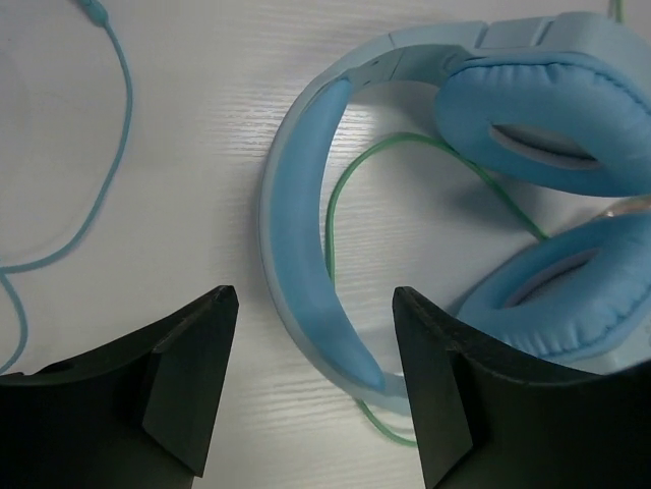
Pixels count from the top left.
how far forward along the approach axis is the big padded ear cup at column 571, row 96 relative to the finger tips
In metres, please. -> 0.058 meters
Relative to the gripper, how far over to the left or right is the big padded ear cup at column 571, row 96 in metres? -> 0.099 meters right
